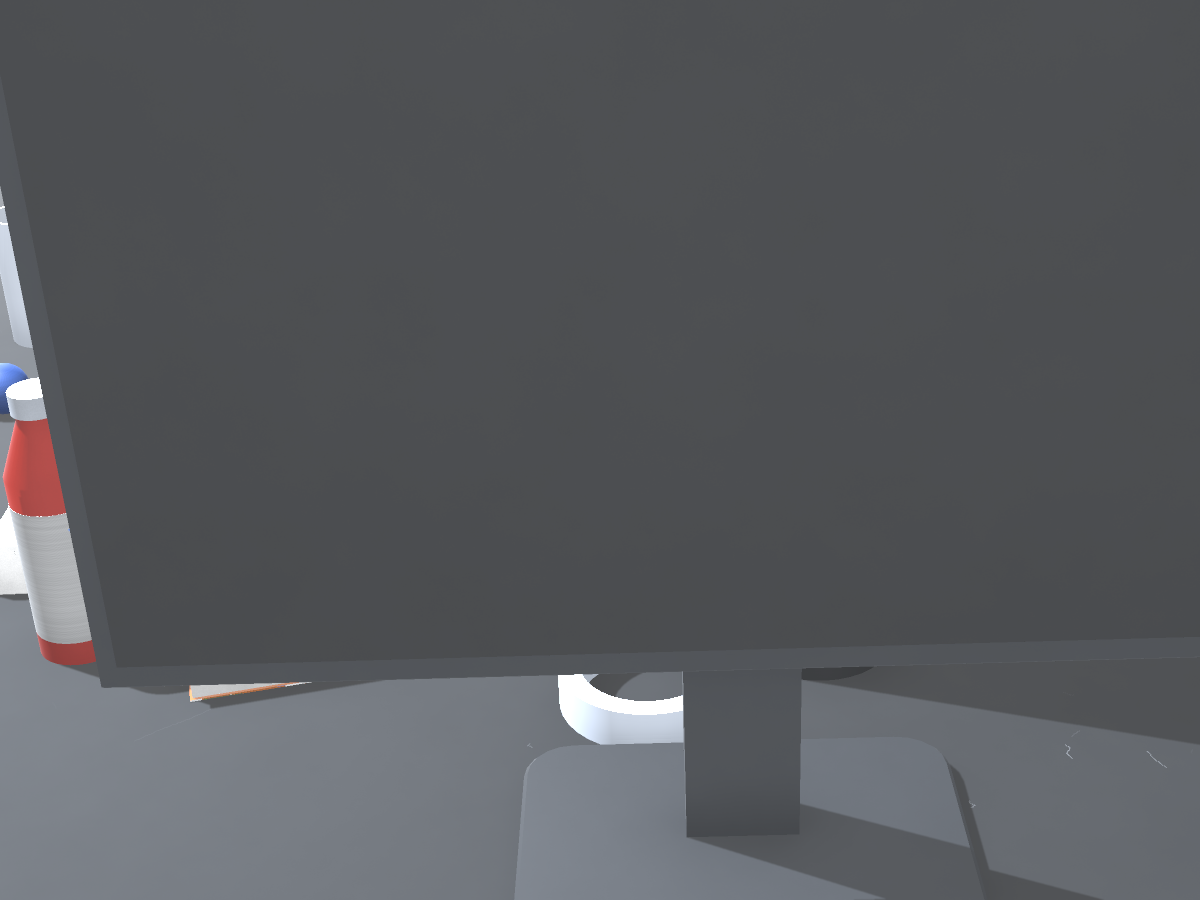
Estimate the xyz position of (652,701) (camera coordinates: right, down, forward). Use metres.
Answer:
(0.028, 0.134, 0.931)

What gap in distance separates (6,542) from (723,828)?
20.20 inches

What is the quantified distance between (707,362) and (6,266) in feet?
2.959

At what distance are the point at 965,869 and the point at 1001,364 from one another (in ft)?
0.829

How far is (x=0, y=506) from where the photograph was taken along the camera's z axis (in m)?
1.214

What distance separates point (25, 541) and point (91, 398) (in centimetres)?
29.3

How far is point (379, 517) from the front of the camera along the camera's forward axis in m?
0.761

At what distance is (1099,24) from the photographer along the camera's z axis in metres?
0.662

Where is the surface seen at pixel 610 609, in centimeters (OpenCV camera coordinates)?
(0.5, 7.2, 78.1)

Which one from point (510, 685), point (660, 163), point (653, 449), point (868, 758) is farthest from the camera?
point (510, 685)

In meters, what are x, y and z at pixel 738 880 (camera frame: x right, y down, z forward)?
(0.065, 0.203, 0.822)

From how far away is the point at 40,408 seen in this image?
968mm

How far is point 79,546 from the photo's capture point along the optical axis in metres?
0.770

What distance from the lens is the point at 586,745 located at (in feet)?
3.023

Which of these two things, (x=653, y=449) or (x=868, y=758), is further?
(x=868, y=758)

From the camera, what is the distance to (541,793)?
887mm

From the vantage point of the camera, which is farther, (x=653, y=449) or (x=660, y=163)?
(x=653, y=449)

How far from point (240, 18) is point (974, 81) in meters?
0.283

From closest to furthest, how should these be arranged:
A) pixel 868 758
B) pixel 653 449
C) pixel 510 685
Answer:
1. pixel 653 449
2. pixel 868 758
3. pixel 510 685

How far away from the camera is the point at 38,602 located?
1.015 metres

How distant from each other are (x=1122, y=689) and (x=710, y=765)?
0.892 ft

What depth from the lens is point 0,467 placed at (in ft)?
4.164
